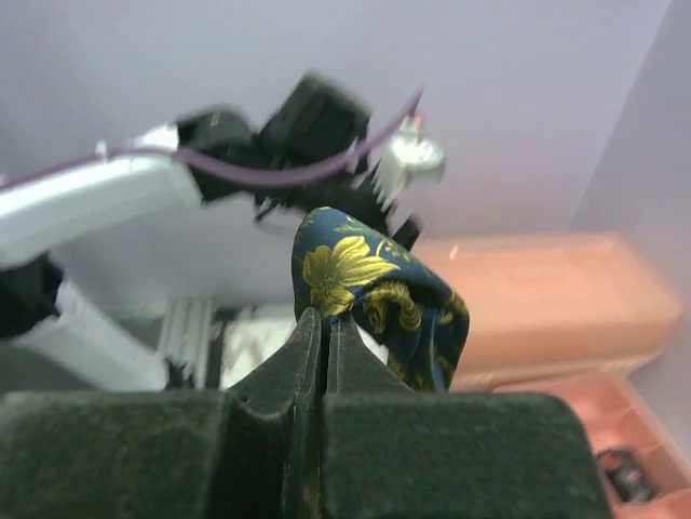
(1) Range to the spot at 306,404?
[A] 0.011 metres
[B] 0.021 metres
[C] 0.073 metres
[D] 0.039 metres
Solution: [C]
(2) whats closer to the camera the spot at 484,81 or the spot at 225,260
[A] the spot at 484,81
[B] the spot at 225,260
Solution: [A]
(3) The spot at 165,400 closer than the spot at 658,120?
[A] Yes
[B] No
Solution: [A]
